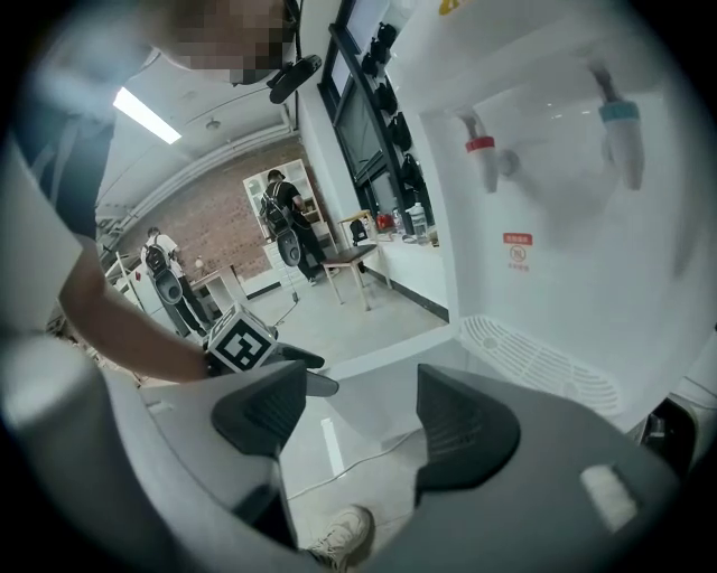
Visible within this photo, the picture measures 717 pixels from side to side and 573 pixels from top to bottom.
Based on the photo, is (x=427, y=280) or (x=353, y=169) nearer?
(x=427, y=280)

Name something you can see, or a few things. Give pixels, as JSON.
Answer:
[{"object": "white water dispenser", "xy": [560, 223]}]

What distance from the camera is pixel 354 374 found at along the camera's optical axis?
299 mm

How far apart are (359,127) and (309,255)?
169.0 cm

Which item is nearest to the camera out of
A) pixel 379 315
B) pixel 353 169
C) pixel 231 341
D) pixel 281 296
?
pixel 231 341

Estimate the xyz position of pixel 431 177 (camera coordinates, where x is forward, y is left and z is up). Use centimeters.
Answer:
(18.3, -8.7, 13.5)

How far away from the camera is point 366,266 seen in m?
1.96

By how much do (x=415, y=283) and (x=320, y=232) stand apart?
202.8cm

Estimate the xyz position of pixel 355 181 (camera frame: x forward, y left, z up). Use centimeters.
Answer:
(190.1, 7.7, 127.7)

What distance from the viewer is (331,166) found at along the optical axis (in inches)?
71.21

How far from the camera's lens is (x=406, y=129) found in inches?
33.46

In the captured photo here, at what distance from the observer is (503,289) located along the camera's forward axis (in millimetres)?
182

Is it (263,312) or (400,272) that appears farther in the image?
(263,312)

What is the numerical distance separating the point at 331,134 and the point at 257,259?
2392mm

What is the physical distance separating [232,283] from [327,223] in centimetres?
204.3

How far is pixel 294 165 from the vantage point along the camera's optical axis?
2398 millimetres

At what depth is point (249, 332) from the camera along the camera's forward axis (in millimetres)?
186

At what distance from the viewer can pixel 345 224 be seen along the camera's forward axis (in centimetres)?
208.3
